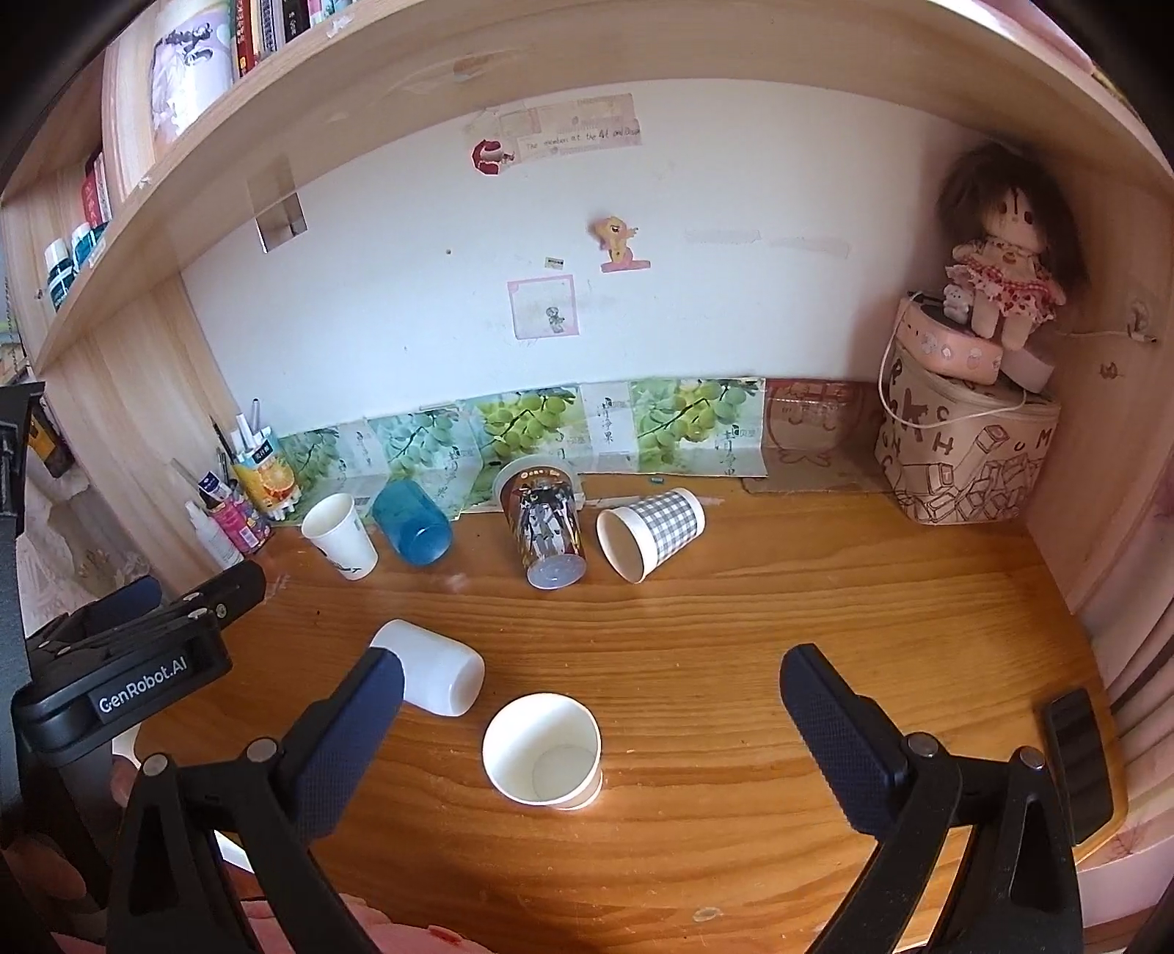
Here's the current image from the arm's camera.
Question: Were the photo printed and hung upside down on a wall, which of the white paper cup at (544, 746) or the blue cup at (417, 531) would be seen nearer the floor?
Answer: The blue cup

Question: Picture a shutter sliding down over the image from the top. Which gets covered first: the white plastic cup at (442, 671) or the printed cup at (536, 488)?
Answer: The printed cup

